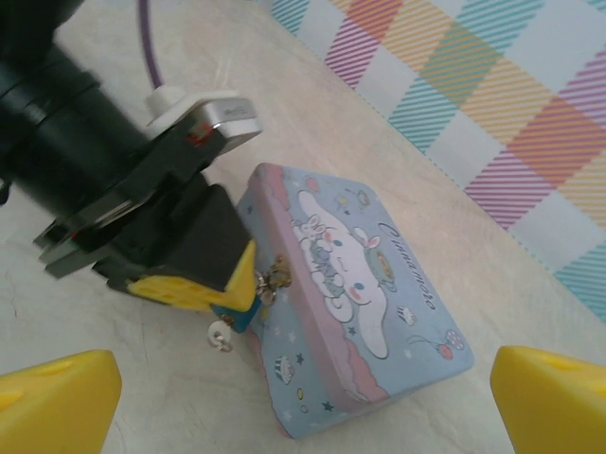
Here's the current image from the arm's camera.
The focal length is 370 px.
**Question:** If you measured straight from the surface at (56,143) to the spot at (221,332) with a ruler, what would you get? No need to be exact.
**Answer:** Approx. 122 mm.

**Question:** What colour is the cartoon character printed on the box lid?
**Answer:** The cartoon character is mostly white.

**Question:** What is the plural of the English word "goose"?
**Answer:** Geese

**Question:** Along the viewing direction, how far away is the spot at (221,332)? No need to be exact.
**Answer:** Approx. 206 mm.

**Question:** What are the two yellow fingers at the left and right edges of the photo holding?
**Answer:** Nothing

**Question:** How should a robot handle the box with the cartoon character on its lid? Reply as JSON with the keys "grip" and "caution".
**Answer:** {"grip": "hold the sides gently and keep the box steady", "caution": "avoid squeezing hard or pulling on the clasp"}

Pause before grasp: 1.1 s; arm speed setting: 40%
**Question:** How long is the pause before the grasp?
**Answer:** 1.1 s

